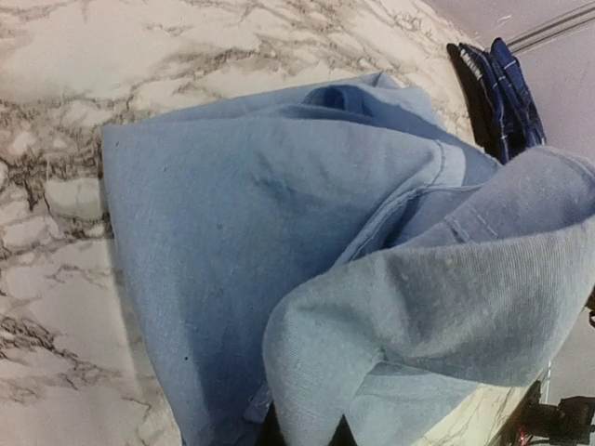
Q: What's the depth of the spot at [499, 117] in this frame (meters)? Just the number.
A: 0.360
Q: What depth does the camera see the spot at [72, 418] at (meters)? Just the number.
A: 0.112
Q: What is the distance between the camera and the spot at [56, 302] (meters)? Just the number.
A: 0.121
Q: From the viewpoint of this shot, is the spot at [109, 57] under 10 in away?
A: Yes.
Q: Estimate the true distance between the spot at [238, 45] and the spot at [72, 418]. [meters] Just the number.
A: 0.261
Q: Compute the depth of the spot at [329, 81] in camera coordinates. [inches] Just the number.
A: 9.6
